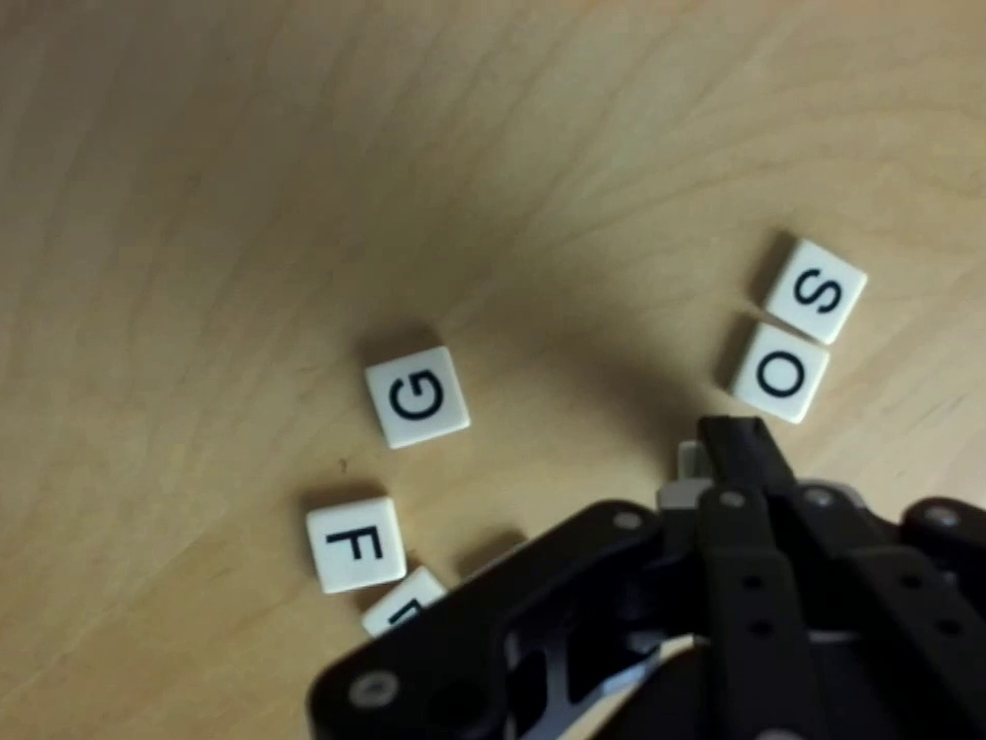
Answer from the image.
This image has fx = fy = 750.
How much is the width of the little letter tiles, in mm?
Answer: 19
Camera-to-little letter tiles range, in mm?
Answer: 164
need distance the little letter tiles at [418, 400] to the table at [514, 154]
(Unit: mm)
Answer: 58
